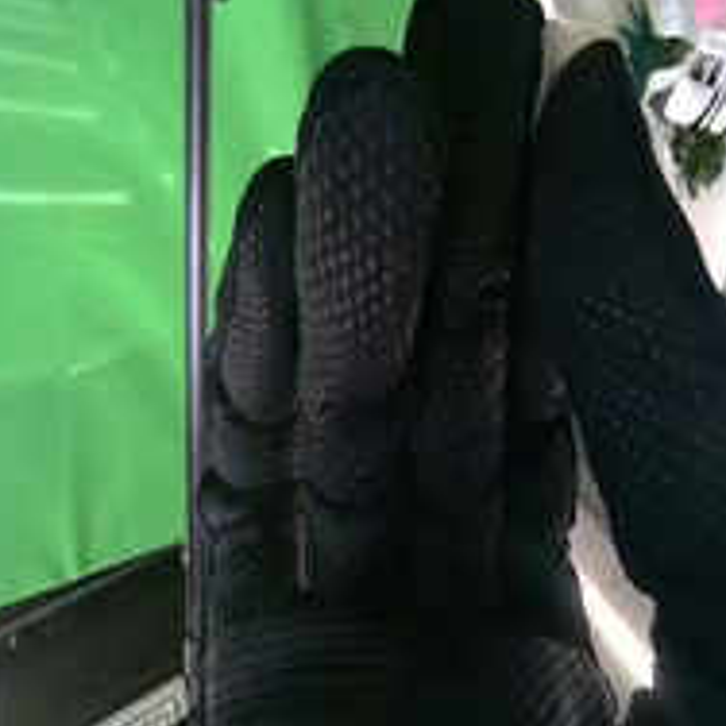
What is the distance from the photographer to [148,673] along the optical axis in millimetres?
2180

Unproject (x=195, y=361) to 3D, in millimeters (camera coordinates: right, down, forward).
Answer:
(-149, -1, 399)

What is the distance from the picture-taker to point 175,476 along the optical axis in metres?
1.353

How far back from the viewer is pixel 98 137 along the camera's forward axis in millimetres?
1025

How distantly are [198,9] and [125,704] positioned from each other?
2.273 metres

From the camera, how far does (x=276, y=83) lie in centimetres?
120.1

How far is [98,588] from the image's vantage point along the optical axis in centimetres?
240.0

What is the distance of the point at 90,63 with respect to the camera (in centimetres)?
98.3

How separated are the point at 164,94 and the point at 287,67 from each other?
314mm

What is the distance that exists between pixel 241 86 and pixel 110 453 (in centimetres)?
66.0

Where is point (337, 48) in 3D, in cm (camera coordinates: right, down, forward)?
(-7.0, -50.6, 124.5)

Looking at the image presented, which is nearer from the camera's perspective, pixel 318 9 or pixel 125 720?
pixel 318 9

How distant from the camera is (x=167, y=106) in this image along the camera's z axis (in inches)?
43.00

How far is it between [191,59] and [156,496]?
1159mm

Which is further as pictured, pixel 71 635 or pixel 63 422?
pixel 71 635

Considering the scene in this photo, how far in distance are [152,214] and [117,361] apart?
0.237 m

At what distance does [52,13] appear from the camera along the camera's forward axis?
0.925m

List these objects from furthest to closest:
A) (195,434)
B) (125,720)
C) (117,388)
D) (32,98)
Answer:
1. (125,720)
2. (117,388)
3. (32,98)
4. (195,434)

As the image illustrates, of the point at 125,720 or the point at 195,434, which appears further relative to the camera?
the point at 125,720

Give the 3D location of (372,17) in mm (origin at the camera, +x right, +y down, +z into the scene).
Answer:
(30, -571, 1273)

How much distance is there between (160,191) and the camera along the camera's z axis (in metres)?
1.133

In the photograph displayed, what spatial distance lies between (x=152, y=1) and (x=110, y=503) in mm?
758

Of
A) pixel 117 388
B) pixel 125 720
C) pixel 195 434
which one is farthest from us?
pixel 125 720
